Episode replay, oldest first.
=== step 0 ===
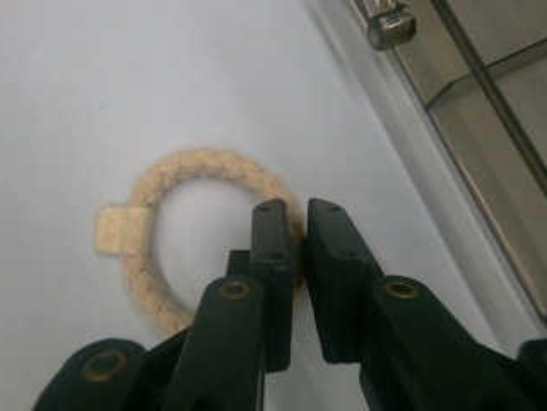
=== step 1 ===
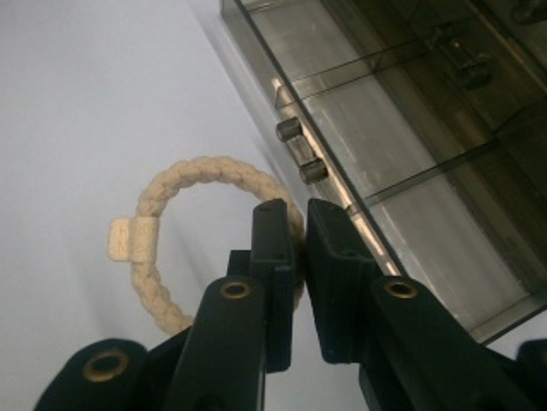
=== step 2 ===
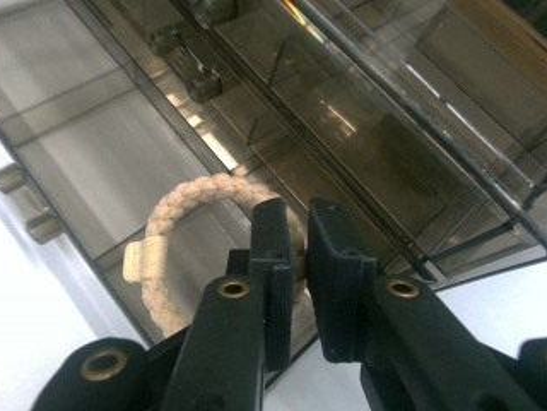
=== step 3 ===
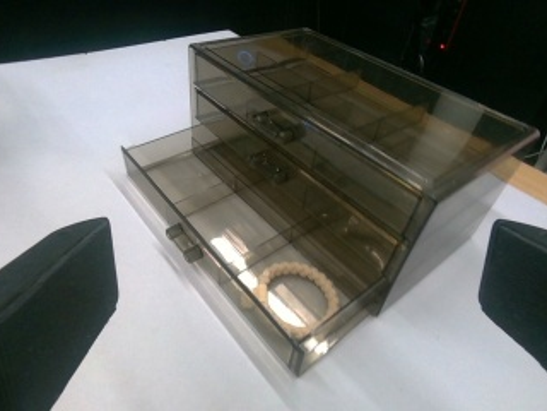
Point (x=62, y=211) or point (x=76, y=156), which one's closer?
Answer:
Point (x=62, y=211)
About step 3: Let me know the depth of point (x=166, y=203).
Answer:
26.9 cm
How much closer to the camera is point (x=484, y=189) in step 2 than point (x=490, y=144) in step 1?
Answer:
9.6 cm
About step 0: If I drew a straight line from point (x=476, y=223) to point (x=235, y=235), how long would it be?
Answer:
7.5 cm
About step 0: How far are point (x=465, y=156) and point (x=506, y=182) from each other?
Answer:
1.4 cm
